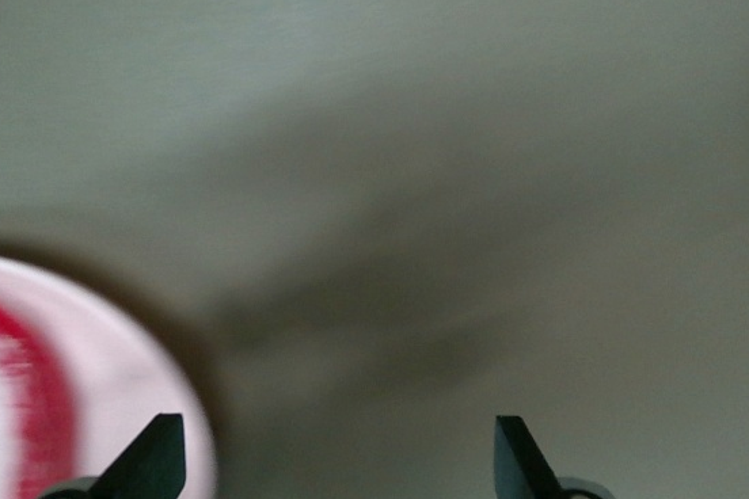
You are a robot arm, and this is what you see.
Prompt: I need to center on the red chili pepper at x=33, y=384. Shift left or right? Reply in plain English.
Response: Easy: left.

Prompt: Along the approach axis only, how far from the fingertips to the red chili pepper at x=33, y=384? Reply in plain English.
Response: The red chili pepper at x=33, y=384 is 5.8 cm ahead.

